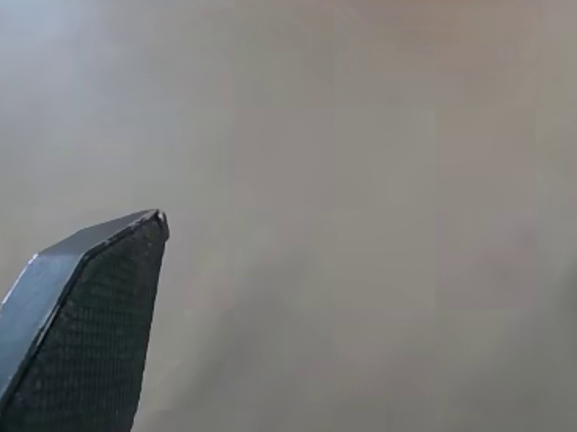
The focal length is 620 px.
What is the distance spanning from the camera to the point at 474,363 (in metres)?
0.09

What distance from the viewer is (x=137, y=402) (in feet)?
0.29

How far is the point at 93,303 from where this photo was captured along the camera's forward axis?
76mm

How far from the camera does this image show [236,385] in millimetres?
98

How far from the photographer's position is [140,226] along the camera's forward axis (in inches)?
3.70

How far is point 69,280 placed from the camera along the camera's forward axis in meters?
0.07

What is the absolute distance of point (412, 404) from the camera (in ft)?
0.30

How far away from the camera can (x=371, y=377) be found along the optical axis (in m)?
0.10

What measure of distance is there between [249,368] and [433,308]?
0.03 m

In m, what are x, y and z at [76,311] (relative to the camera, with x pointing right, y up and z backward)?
(-0.024, -0.011, -0.072)

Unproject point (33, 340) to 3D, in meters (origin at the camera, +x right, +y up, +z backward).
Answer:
(-0.026, -0.013, -0.065)

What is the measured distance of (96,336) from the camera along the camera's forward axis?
76 mm

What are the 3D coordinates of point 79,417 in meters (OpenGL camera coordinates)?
(-0.023, -0.022, -0.071)
